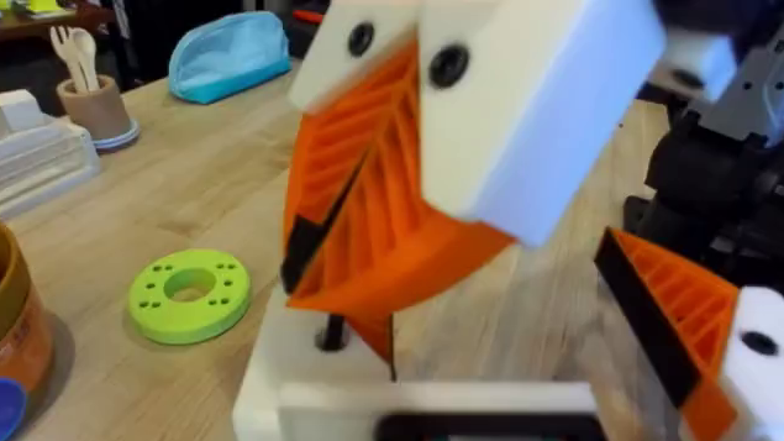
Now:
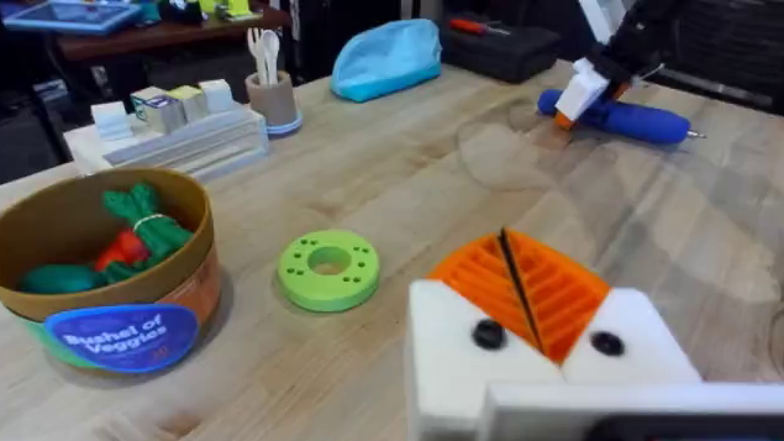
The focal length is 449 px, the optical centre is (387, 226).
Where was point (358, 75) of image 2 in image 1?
[199, 75]
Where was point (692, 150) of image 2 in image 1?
hidden
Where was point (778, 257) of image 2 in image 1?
[604, 212]
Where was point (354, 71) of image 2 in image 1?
[194, 70]
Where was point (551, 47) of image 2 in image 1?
hidden
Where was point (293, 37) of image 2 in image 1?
[121, 35]
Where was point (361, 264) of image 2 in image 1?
[227, 283]
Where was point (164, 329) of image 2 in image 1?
out of view
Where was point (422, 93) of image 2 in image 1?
[274, 89]
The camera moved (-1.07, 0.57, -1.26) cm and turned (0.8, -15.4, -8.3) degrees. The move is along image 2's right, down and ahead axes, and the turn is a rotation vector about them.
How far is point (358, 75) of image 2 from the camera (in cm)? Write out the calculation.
Same point in image 1: (199, 75)
Lens distortion: small
Corrected for the turn = (199, 75) rotated by (-0.8, 15.4, 8.3) degrees = (351, 76)
Disparity in x = 351 - 358 = -7 px, too small to triangulate
Depth ≈ 69.9 cm
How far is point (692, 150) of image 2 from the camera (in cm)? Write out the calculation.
Same point in image 1: hidden, so can't triangulate
Depth ≈ 62.8 cm
